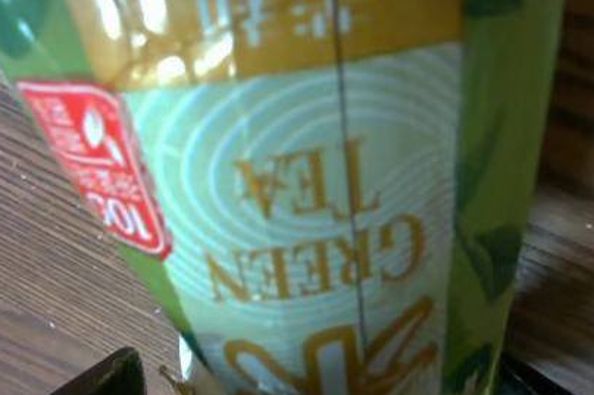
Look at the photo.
To get the tool pointing straight at the packet at pixel (283, 90), which way do I go and by how much? Answer in millimetres. Roughly is fine. Spell it out. Left by two millimetres; up by sixty-two millimetres.
